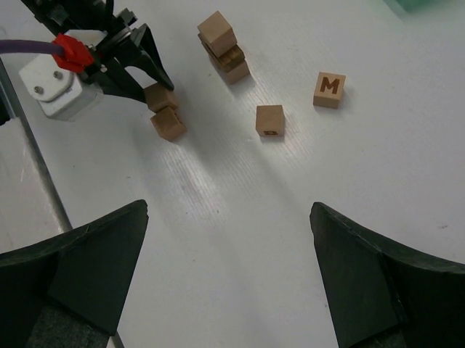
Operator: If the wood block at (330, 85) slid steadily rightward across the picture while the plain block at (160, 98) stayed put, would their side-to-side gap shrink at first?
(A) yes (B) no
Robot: (B)
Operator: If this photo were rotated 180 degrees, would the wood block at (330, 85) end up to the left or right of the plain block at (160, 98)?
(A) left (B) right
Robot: (A)
